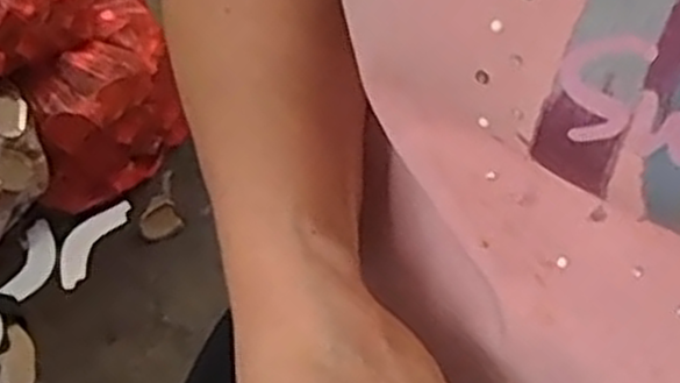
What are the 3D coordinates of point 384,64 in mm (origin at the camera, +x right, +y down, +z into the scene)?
(12, -34, 247)

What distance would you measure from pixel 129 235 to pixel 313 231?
0.952 metres

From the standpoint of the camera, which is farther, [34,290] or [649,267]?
[34,290]

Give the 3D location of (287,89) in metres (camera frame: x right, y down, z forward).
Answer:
(-0.016, -0.031, 0.276)

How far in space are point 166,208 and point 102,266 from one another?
0.105 m

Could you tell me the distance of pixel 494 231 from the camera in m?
0.249

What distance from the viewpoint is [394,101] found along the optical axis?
25.8 cm

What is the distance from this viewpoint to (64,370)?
1.048m

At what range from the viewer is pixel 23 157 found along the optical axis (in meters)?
1.034

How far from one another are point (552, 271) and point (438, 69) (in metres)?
0.062

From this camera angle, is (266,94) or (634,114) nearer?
(634,114)

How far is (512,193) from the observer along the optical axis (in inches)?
9.86

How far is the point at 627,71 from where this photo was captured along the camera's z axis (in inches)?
7.96

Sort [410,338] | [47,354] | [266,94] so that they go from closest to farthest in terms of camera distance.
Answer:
[410,338] → [266,94] → [47,354]

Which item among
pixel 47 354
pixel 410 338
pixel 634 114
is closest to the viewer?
pixel 634 114

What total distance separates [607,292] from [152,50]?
1.008m

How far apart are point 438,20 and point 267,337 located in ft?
0.288

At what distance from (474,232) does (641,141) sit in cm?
5.7

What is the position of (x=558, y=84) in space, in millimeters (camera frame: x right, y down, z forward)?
(49, -24, 210)

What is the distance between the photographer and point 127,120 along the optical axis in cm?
112.4

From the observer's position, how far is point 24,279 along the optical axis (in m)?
1.117

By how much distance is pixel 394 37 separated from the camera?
23.7cm
